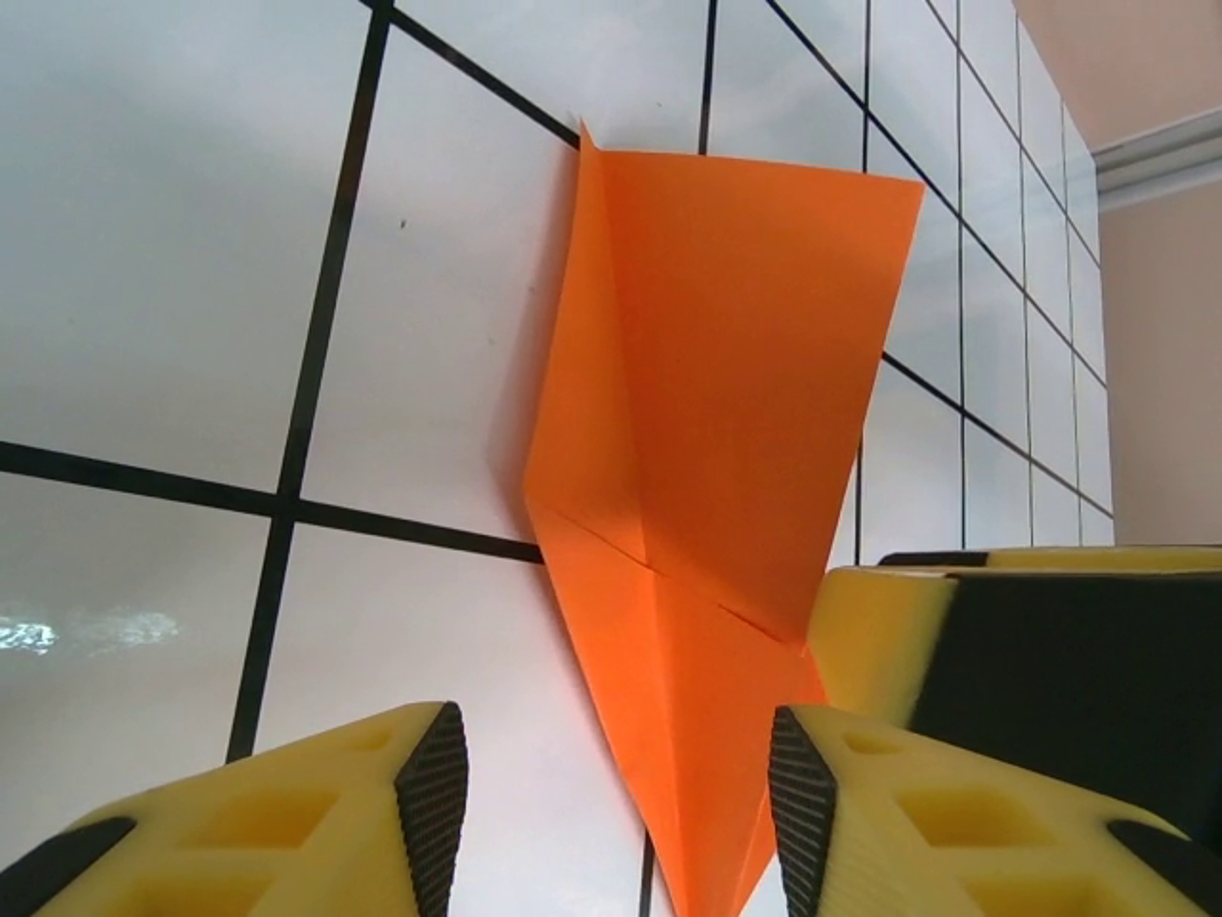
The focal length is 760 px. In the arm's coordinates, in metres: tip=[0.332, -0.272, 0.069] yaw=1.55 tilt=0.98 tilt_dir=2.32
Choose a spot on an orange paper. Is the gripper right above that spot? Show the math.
Orange paper: at (732, 285)
Where the gripper would land: (372, 691)
Error right in the picture ≈ 0.060 m
Error up in the picture ≈ 0.083 m
Picture right, in the arm's axes = (cos(yaw), sin(yaw)) = (cos(1.55), sin(1.55)) = (0.021, 1.000)
Picture up, in the arm's axes = (-sin(yaw), cos(yaw)) = (-1.000, 0.021)
Move = error right * picture right + error up * picture up = 0.060 * (0.021, 1.000) + 0.083 * (-1.000, 0.021) = (-0.082, 0.062) m
Target = tip + move = (0.332, -0.272) + (-0.082, 0.062) = (0.250, -0.210) m
Distance to move = sqrt((-0.082)^2 + 0.062^2) = 0.103 m
Lined up (within 0.02 m)? 0.103 >= 0.02, so no
